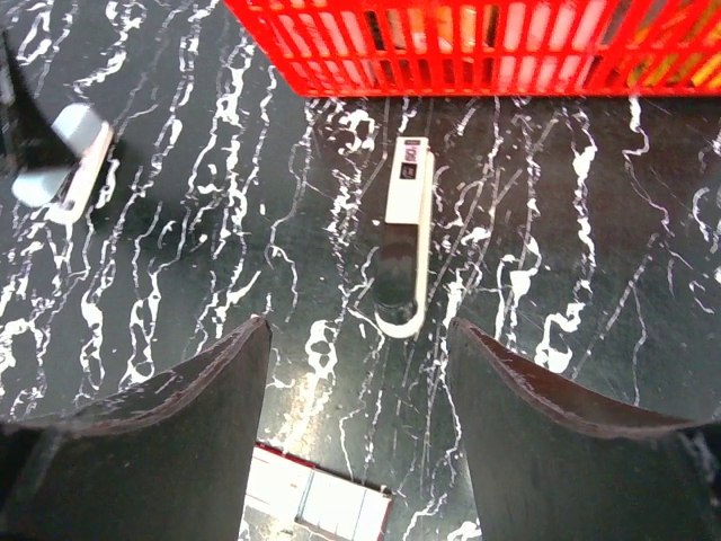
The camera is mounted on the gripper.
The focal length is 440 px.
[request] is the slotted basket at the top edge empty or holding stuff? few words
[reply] holding some items
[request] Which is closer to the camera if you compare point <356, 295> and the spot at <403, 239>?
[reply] The spot at <403, 239>
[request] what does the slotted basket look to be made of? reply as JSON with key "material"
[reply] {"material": "plastic"}
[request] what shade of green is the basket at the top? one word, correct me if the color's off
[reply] Red
